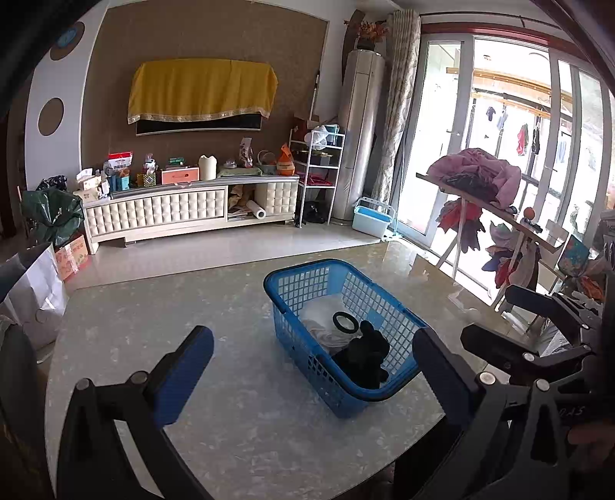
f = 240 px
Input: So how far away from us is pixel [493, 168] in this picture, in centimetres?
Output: About 69 centimetres from the camera.
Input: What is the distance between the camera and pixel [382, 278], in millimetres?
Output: It's roughly 682 millimetres from the lens.
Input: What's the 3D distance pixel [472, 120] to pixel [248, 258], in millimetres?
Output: The distance is about 3066 millimetres.
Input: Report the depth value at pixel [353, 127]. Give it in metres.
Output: Looks like 1.82 metres.
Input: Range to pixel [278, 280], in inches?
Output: It's roughly 16 inches from the lens.
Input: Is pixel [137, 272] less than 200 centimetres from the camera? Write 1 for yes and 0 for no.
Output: 1
